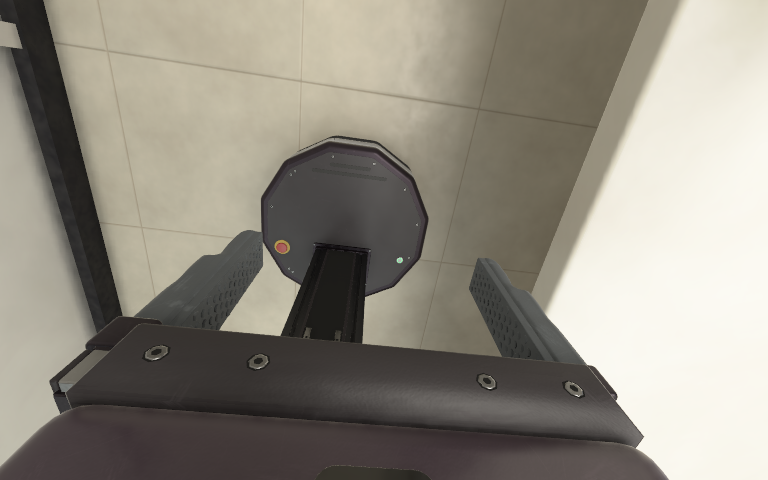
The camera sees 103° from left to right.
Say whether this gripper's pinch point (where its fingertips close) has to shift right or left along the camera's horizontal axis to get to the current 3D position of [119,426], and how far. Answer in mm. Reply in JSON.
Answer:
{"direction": "left", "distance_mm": 35}

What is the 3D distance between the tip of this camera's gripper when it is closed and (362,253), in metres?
0.80

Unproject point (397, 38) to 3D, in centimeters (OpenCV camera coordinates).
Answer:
(4.2, -63.1, 96.8)

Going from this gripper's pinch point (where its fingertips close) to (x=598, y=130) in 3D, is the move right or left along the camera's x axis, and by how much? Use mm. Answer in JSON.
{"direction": "right", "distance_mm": 293}

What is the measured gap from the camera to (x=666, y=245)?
1.412 ft

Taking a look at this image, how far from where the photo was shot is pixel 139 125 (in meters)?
1.06

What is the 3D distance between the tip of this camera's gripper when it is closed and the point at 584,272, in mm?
411

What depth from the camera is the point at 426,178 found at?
3.781ft

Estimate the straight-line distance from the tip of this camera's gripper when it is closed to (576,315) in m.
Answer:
0.45

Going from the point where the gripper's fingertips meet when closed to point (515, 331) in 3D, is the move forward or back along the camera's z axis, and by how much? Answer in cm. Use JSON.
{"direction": "back", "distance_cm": 4.6}

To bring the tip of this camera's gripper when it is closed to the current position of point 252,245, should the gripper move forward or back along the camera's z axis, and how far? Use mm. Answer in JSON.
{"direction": "back", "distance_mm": 21}

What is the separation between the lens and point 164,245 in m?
1.24

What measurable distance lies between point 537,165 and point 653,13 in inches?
32.85

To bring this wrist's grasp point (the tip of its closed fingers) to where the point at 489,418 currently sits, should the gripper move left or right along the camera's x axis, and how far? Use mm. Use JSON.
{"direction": "right", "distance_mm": 28}

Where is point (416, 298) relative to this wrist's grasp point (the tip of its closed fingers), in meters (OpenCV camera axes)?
(0.151, 0.249, 1.210)

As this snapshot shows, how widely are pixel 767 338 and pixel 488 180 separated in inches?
31.29

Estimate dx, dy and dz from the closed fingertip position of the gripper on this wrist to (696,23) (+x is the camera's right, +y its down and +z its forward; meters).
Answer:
(0.334, -0.238, 0.160)

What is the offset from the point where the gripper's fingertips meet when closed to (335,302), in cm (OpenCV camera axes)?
(-10.5, 13.3, 55.3)

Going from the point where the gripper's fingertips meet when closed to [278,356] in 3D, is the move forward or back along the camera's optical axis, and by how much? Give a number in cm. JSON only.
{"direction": "back", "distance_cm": 9.5}

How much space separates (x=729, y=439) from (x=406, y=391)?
3.103 feet
